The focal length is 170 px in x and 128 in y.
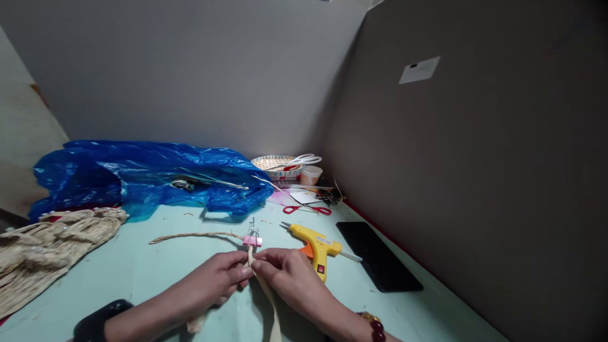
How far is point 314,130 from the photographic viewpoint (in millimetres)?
630

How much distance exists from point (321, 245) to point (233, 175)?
1.085ft

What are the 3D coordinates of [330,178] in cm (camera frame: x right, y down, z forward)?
(8.3, 3.1, 59.9)

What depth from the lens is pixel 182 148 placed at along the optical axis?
0.37 m

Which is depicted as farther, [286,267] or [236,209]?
[236,209]

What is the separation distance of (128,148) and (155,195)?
16.7 cm

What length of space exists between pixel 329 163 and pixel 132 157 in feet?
1.89

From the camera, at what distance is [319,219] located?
424 mm

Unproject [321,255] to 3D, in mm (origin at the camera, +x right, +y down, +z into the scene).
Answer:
(26, 191, 301)

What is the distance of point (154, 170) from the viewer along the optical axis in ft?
1.21

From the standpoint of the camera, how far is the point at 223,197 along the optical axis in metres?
0.36

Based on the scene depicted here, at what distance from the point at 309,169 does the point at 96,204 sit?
0.58 m

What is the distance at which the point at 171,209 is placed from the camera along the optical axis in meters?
0.34

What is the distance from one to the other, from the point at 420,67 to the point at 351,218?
42.3 cm

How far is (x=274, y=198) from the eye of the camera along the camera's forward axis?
468mm

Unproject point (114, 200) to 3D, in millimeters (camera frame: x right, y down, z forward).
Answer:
(-444, 95, 313)

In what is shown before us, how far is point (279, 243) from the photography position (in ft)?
1.06

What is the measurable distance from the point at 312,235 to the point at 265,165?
0.34 m

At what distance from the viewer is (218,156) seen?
1.297 feet
